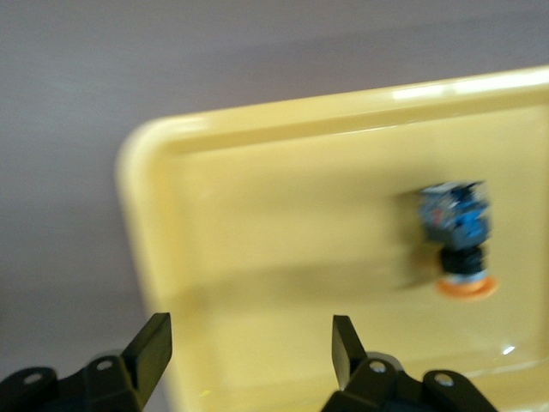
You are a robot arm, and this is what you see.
Which is further into the scene, point (x=38, y=378) or point (x=444, y=313)?
=> point (x=444, y=313)
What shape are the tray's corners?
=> The visible corner of the tray is rounded.
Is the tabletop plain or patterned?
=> The tabletop looks plain, with no clear pattern.
Estimate how far from the lens the yellow tray seen at (x=257, y=215) is.
=> 24.0 centimetres
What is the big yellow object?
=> It is a shallow tray with a raised rim.
